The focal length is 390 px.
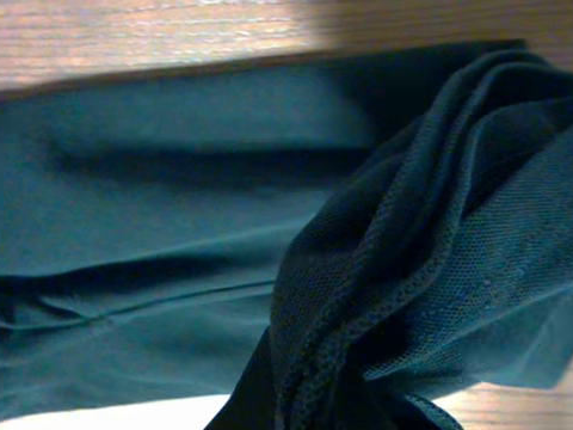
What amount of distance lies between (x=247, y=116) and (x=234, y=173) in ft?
0.088

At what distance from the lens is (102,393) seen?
0.243 m

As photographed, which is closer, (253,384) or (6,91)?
(253,384)

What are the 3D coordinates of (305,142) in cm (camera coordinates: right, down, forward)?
(0.9, -3.3, 17.7)

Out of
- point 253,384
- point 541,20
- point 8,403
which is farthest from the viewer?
point 8,403

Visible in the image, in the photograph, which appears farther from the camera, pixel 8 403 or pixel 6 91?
pixel 8 403

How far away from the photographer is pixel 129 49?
0.567 ft

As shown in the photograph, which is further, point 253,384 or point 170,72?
point 170,72

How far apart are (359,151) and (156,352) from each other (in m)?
0.160

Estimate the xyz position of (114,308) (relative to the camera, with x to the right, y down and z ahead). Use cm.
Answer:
(-8.7, 4.8, 20.0)

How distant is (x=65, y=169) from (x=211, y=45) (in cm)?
8.7

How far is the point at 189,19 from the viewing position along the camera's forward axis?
0.166 meters

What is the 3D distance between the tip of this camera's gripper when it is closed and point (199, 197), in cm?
10.6

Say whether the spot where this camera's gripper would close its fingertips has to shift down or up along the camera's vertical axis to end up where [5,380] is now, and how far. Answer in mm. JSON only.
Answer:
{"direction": "down", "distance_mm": 62}

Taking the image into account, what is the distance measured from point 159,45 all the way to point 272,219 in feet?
0.299

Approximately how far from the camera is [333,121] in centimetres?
17.3

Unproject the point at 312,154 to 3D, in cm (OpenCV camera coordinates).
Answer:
(1.2, -2.8, 17.8)

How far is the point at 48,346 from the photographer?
0.696 ft

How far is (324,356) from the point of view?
0.074m

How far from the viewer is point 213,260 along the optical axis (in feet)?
0.651

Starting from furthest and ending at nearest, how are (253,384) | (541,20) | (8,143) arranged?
(8,143) → (541,20) → (253,384)

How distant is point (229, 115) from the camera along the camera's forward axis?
0.578ft

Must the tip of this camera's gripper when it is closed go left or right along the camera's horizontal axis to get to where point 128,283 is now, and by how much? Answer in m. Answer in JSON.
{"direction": "left", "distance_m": 0.085}

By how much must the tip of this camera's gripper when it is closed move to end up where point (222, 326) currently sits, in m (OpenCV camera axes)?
(-0.040, 0.027, 0.122)

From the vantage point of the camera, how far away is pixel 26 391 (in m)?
0.238

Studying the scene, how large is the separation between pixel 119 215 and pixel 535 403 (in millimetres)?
270
